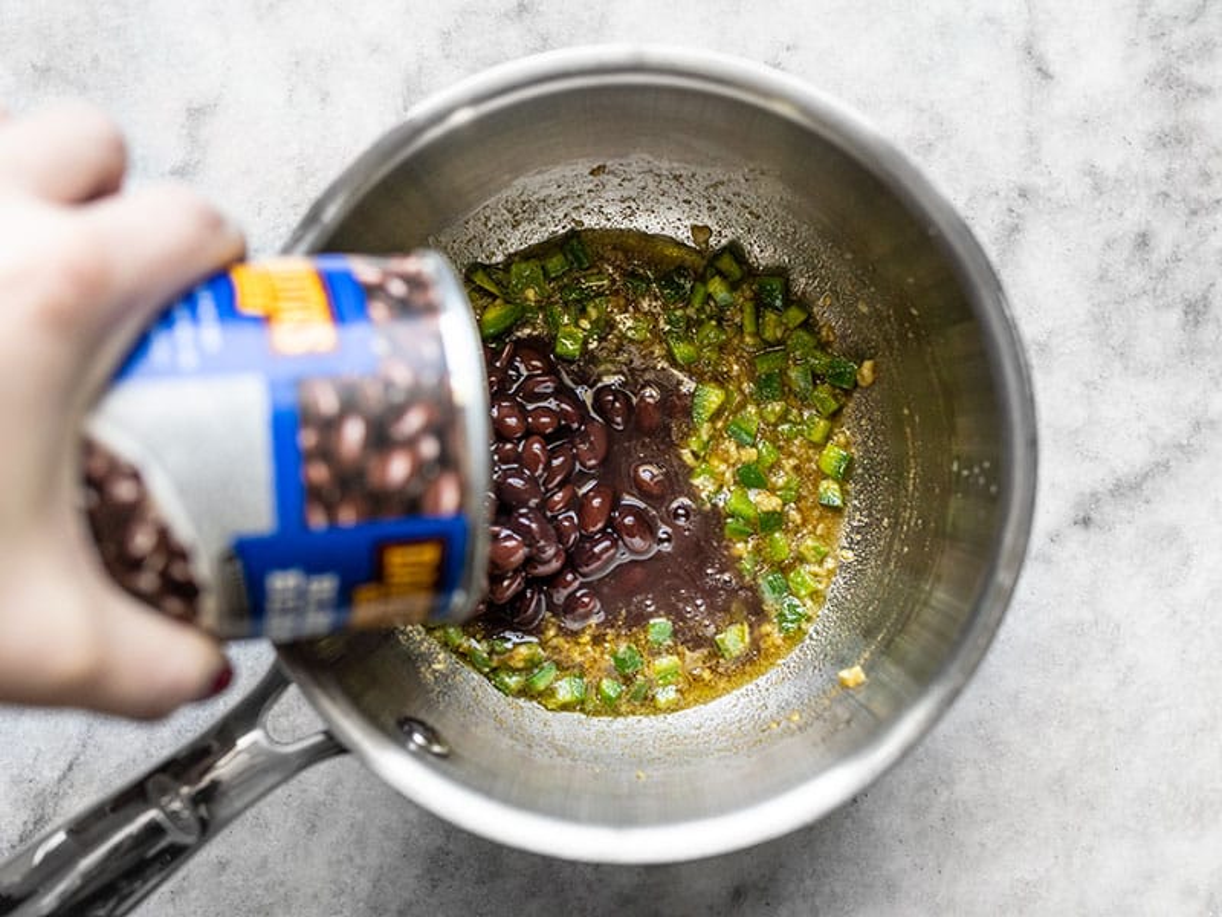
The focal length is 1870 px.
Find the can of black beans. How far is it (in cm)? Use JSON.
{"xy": [300, 450], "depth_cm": 35.9}
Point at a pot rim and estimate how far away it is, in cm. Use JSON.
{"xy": [1008, 491], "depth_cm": 43.0}
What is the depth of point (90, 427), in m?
0.353
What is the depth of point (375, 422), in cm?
36.4
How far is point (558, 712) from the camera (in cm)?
50.1
